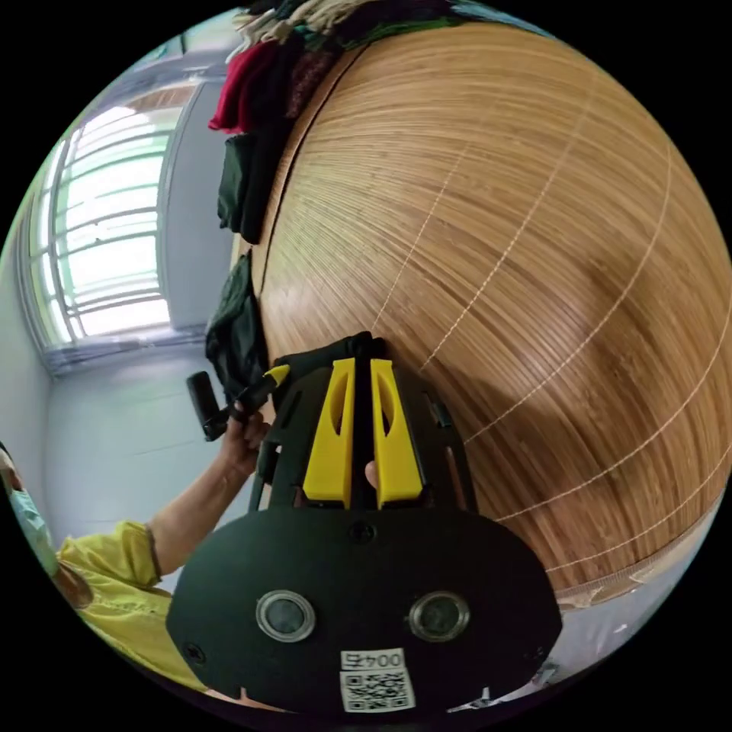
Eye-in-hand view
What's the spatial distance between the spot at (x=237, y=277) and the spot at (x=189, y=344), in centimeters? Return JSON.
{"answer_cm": 209.9}
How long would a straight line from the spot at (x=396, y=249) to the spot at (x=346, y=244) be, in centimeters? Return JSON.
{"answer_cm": 9.7}
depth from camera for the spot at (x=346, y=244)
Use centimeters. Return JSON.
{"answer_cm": 26.1}
